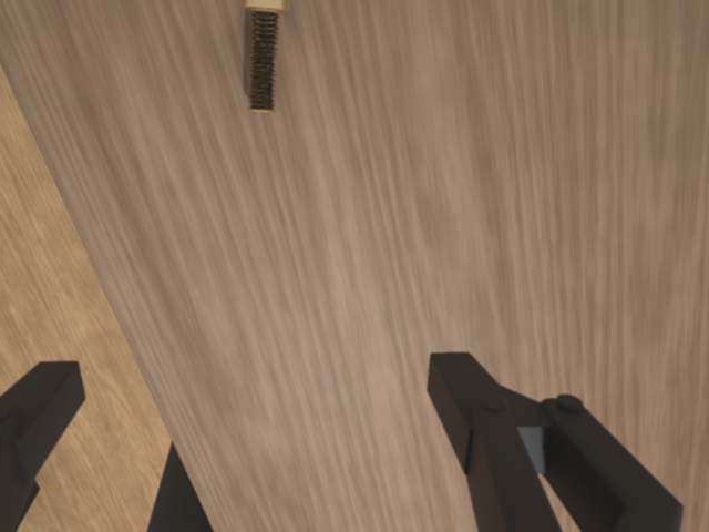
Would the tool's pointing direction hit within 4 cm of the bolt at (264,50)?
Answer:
no
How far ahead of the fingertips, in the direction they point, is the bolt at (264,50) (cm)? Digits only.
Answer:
24.2
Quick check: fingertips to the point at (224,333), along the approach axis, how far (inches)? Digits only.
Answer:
10.6
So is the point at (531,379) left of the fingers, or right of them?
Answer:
right
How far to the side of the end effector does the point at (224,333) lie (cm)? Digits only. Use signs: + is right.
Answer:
-4.8
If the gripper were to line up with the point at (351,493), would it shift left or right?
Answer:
right
